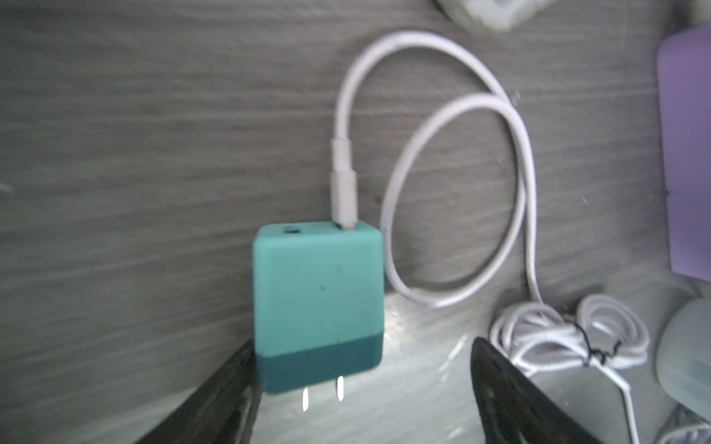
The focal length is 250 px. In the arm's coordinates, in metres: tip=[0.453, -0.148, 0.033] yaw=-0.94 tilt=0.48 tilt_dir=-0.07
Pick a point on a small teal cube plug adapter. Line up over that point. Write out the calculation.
Small teal cube plug adapter: at (319, 276)
Where the gripper would land: (353, 336)
Error right in the picture ≈ -0.018 m
Error up in the picture ≈ 0.037 m
Picture right, in the arm's axes = (cos(yaw), sin(yaw)) = (cos(-0.94), sin(-0.94)) = (0.590, -0.808)
Picture up, in the arm's axes = (-sin(yaw), cos(yaw)) = (0.808, 0.590)
Move = error right * picture right + error up * picture up = -0.018 * (0.590, -0.808) + 0.037 * (0.808, 0.590) = (0.019, 0.036) m
New position = tip + move = (0.453, -0.148) + (0.019, 0.036) = (0.472, -0.112) m
Length of the move = sqrt(0.019^2 + 0.036^2) = 0.041 m
Lined up before the move (within 0.02 m)? 0.041 >= 0.02, so no
